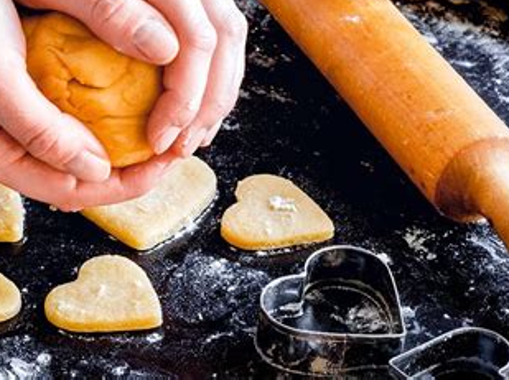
width check, the metal cookie cutter at (331, 315) vs 10 cm: is it wider
(yes/no)
no
Report the longest visible dimension of the rolled dough scrap at (94, 84). Report lengths in centimetres. Digits only.
7.4
For this image, determine the depth of the heart-shaped dough cutout at (160, 206). Report lengths in centimetres. Digits only.
82.7
